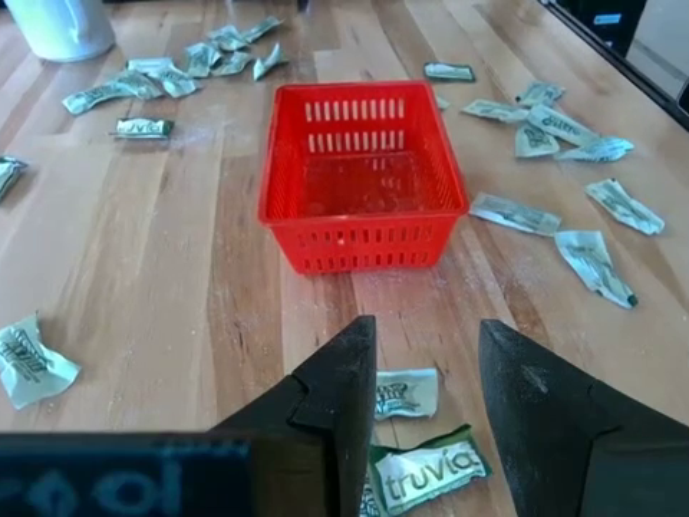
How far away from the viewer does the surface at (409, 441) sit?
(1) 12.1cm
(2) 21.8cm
2
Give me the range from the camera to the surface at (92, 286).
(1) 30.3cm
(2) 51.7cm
1
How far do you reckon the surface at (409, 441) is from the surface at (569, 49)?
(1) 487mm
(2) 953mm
1
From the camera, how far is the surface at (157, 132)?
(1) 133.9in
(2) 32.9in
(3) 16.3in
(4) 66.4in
3
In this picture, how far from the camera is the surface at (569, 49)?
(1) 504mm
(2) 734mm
1
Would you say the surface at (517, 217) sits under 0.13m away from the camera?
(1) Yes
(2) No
2
